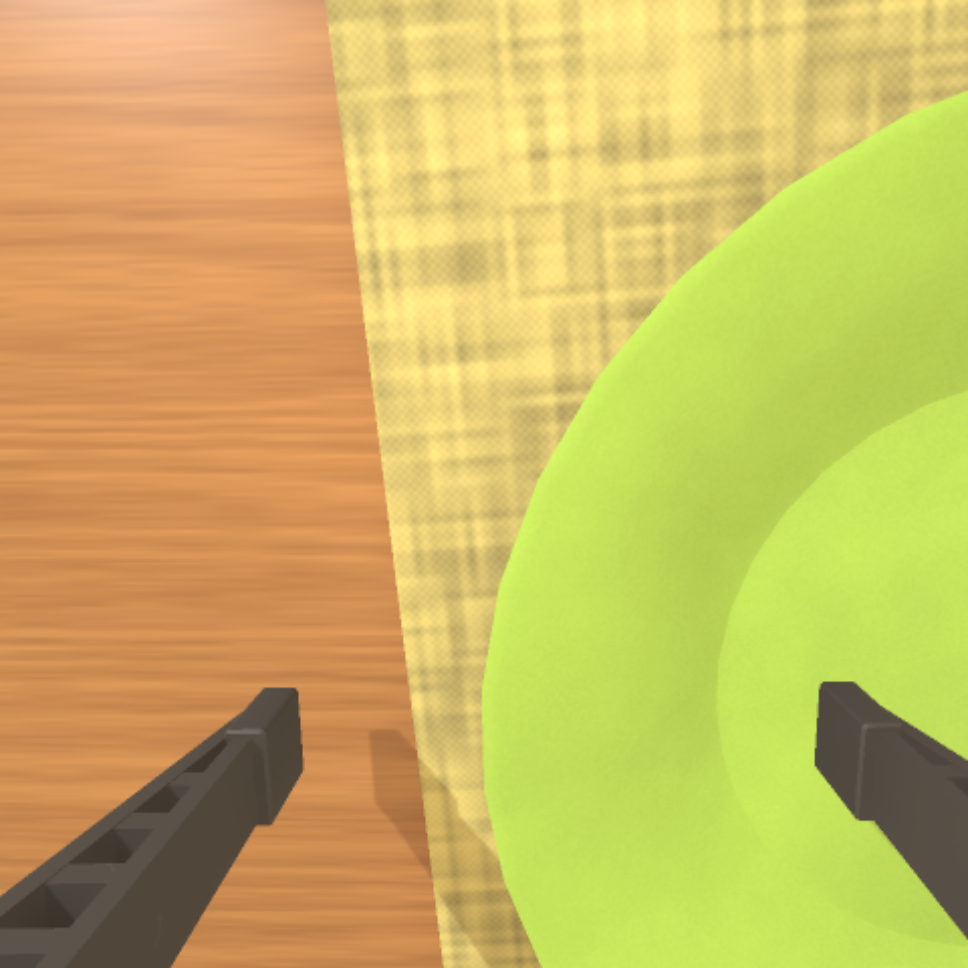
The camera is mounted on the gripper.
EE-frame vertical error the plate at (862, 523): 4 centimetres up
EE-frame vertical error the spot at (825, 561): 3 centimetres up
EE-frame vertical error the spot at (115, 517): 4 centimetres up
